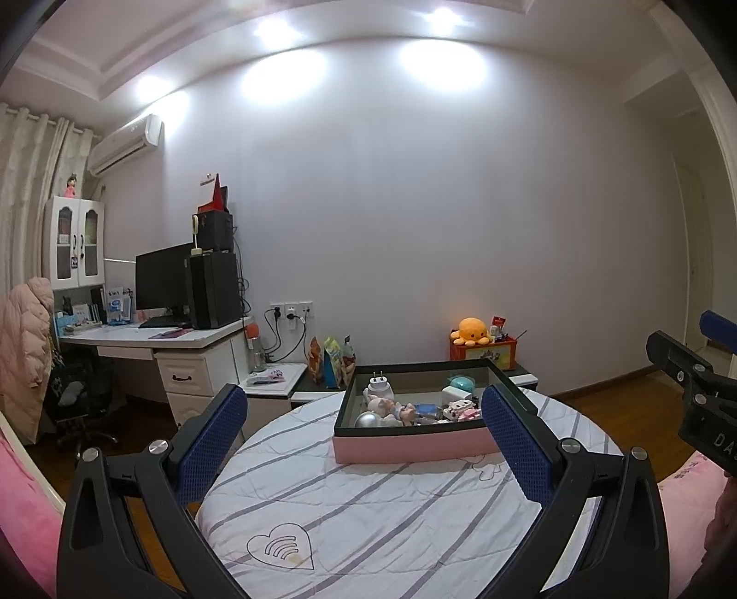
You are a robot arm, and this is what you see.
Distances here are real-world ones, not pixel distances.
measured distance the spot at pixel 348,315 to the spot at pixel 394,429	1.21 m
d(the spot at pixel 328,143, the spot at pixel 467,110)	0.87 m
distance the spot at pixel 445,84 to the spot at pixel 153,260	2.11 m
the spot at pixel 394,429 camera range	0.33 m
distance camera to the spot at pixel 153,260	1.39 m
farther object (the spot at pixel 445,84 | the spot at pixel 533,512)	The spot at pixel 445,84
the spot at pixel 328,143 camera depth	1.42 m
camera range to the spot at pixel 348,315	1.53 m
